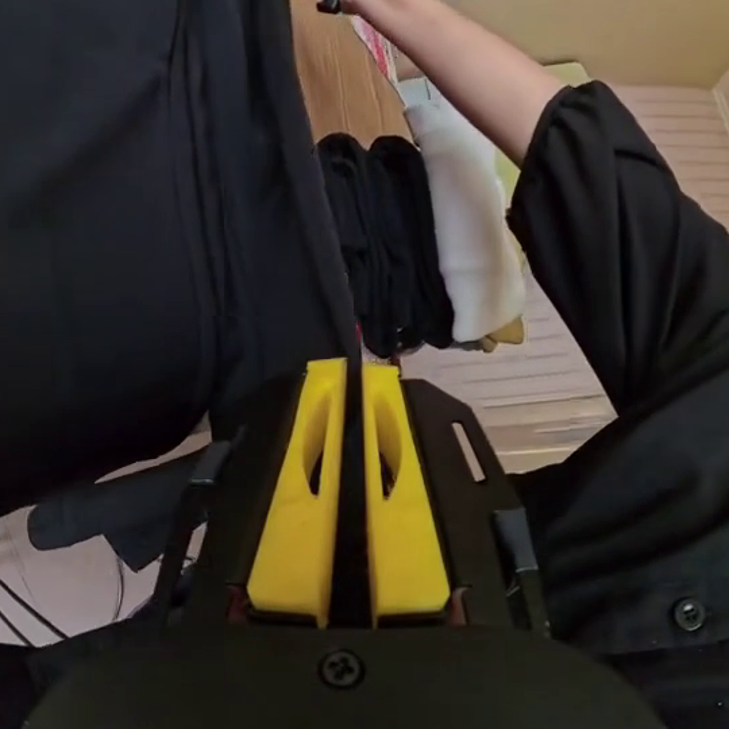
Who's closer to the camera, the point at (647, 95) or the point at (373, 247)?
The point at (373, 247)
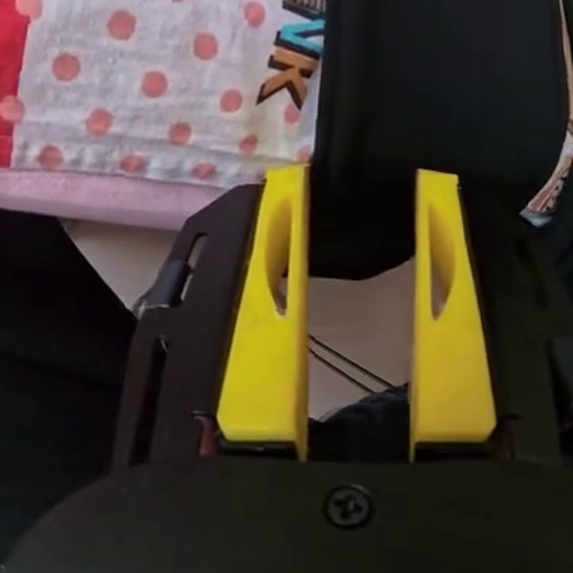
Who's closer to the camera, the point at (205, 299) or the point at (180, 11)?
The point at (205, 299)
